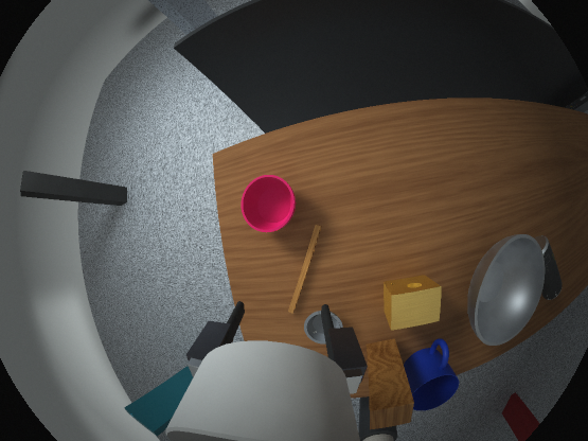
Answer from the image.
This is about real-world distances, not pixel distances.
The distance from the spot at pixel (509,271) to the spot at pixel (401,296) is 23 cm.
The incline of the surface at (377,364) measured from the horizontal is 90°.
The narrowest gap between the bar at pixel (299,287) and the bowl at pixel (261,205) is 3 cm.
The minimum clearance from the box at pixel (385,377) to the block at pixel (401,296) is 5 cm.
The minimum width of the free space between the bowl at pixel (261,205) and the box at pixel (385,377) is 23 cm.
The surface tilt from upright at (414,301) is 90°.
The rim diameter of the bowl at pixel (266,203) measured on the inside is 7 cm.
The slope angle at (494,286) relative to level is 1°.
